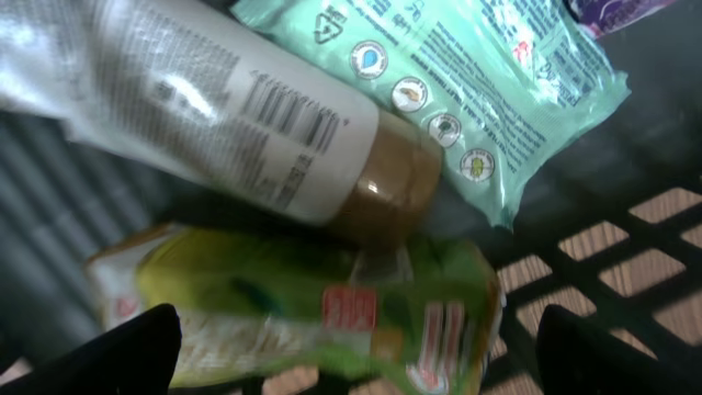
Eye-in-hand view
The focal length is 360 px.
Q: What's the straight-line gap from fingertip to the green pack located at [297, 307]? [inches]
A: Around 1.0 in.
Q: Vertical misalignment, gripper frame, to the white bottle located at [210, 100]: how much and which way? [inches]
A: Up by 2.1 in.
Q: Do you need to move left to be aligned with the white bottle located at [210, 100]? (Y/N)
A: Y.
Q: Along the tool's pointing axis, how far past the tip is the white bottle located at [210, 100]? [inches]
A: Around 1.4 in.
